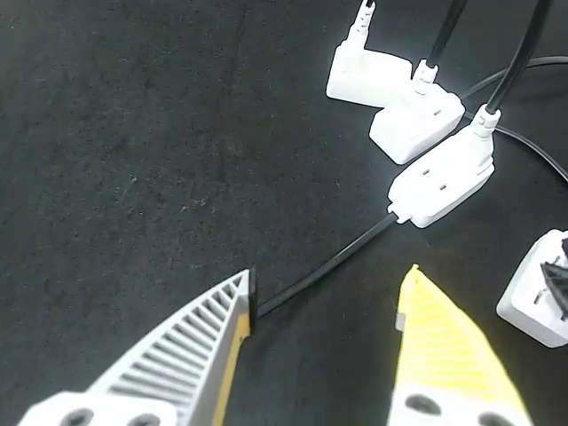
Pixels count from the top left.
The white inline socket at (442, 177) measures 0.03 m across.
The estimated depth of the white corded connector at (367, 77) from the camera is 0.24 m.
